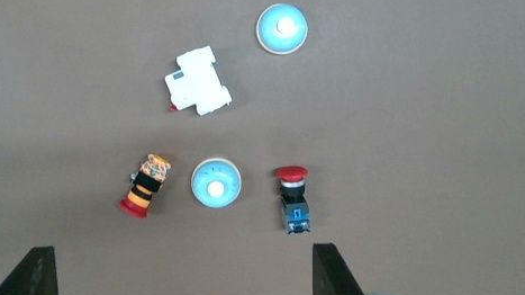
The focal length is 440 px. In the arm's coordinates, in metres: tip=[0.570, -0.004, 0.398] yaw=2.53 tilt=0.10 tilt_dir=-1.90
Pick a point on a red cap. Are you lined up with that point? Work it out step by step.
Red cap: pixel (291, 173)
Spot straight below the gripper: (211, 134)
Error right in the picture ≈ 0.100 m
Error up in the picture ≈ -0.046 m
Picture right, in the arm's axes = (cos(yaw), sin(yaw)) = (cos(2.53), sin(2.53)) = (-0.819, 0.574)
Picture up, in the arm's axes = (-sin(yaw), cos(yaw)) = (-0.574, -0.819)
Move = error right × picture right + error up × picture up = 0.100 × (-0.819, 0.574) + (-0.046) × (-0.574, -0.819) = (-0.055, 0.095) m
New position = tip + move = (0.570, -0.004) + (-0.055, 0.095) = (0.515, 0.091) m
Length of the move = √((-0.055)² + 0.095²) = 0.110 m
Lined up (within 0.02 m)? 0.110 ≥ 0.02, so no
